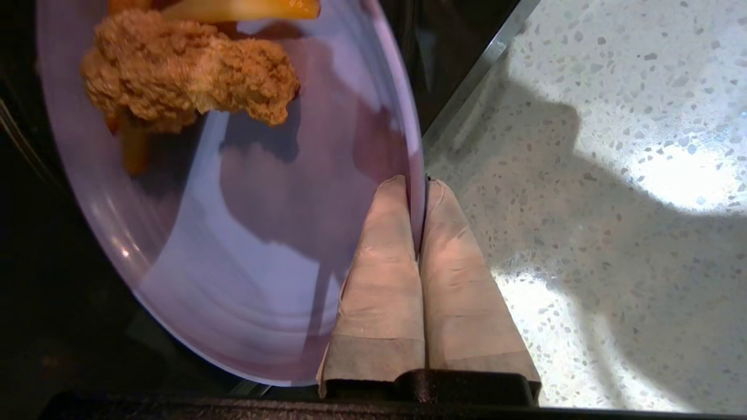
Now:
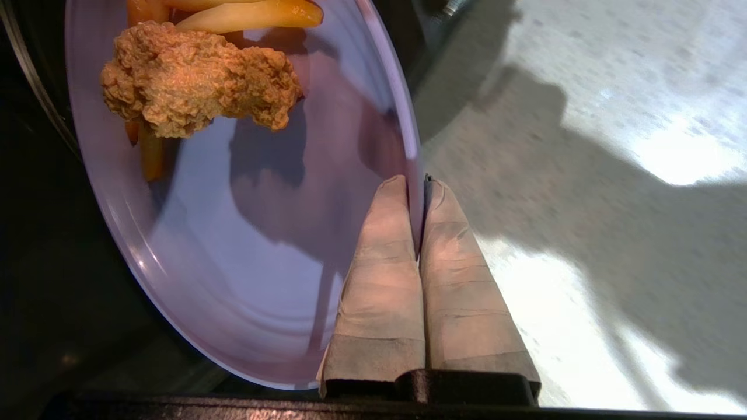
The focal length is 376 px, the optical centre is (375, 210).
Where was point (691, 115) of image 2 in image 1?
out of view
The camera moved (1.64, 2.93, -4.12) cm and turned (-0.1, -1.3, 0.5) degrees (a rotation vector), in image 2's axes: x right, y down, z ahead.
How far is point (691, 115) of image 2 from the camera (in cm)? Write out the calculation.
Same point in image 1: out of view, so can't triangulate
Depth ≈ 17.8 cm
